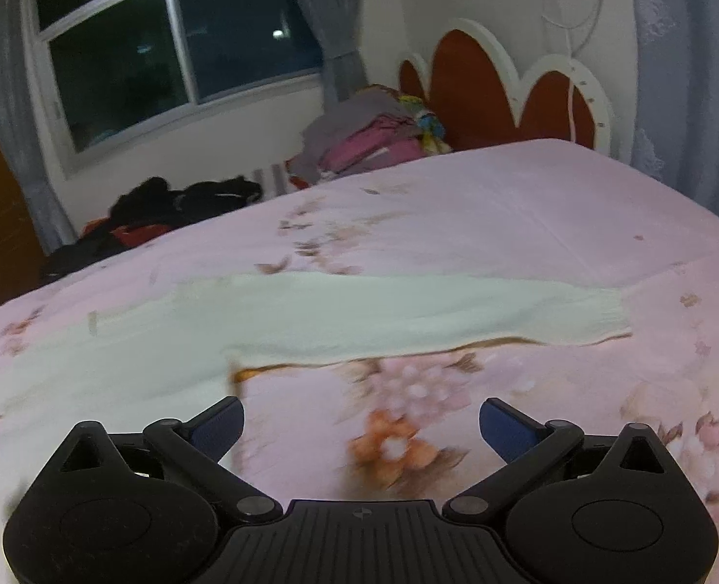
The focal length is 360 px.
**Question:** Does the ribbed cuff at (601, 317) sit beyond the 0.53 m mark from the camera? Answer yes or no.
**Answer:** No

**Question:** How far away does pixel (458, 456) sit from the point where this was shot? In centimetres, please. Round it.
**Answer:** Estimated at 21 cm.

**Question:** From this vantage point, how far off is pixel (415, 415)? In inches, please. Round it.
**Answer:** Pixel (415, 415) sits about 9 in away.

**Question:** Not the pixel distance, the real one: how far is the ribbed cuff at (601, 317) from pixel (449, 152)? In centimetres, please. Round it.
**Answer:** Best guess: 131 cm.

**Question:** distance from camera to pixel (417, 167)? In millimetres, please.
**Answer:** Looks like 641 mm.

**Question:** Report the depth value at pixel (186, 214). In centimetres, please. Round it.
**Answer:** Close to 123 cm.

